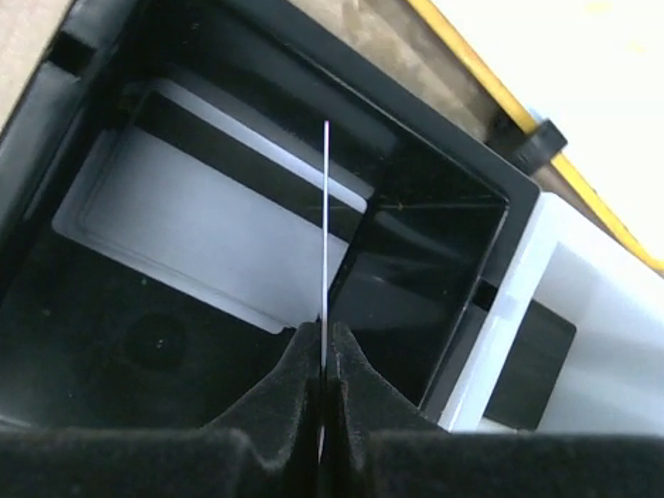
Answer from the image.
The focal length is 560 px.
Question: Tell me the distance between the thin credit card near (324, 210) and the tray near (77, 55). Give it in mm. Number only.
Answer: 112

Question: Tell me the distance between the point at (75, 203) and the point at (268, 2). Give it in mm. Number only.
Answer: 93

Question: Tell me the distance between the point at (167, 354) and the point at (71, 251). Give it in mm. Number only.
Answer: 45

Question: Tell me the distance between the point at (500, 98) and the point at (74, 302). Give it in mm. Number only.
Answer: 166

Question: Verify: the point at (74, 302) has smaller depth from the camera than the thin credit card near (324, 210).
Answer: Yes

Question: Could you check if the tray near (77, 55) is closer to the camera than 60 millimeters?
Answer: No

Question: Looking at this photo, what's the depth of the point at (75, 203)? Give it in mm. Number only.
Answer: 171

